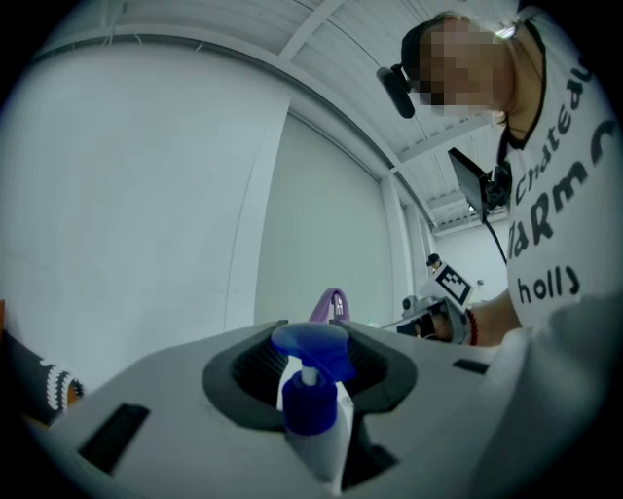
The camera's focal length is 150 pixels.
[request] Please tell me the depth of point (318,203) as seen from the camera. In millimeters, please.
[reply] Maybe 1029 mm.
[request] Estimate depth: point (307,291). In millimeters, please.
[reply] Approximately 826 mm.
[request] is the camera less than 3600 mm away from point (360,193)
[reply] Yes
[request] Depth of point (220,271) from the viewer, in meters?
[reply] Around 0.423 m.
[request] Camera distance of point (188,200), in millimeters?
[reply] I'd say 391 mm.
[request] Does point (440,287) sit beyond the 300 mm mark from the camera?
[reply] No
